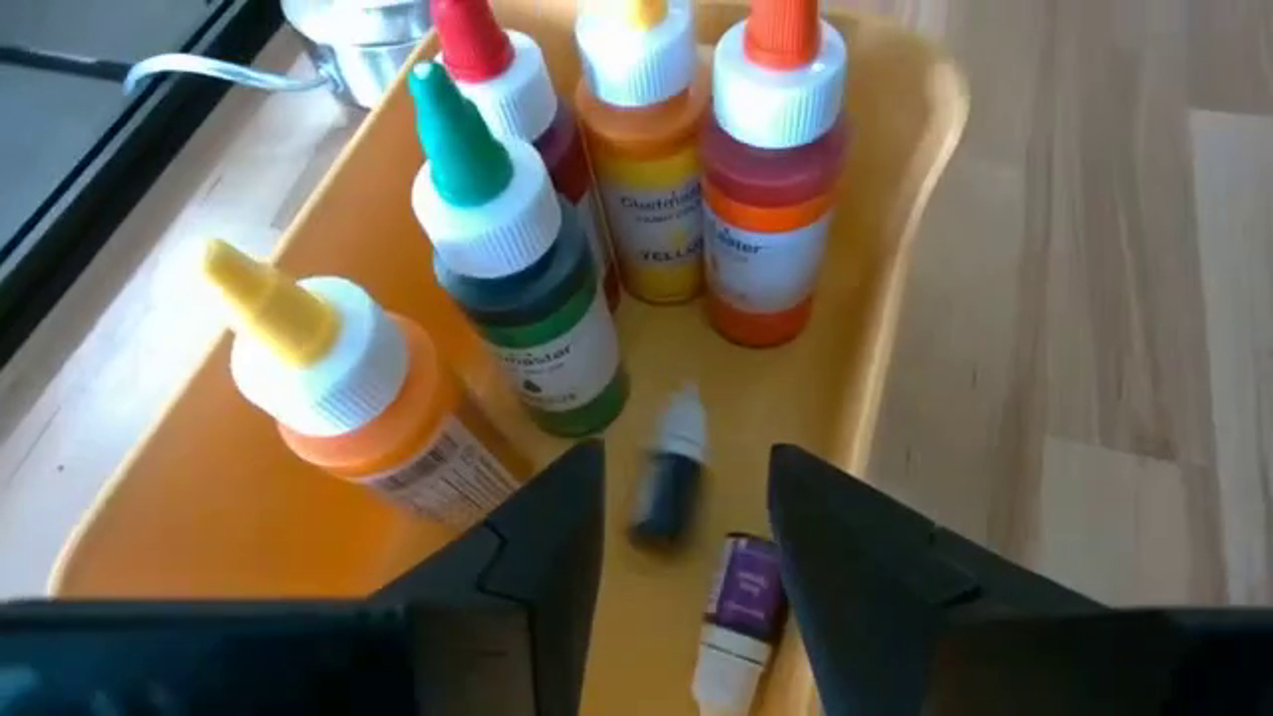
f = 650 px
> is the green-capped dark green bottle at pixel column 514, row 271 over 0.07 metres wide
No.
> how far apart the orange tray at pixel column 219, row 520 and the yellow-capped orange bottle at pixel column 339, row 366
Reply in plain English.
I get 0.065 metres.
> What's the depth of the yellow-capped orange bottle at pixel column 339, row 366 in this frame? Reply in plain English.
Depth: 0.113 metres.
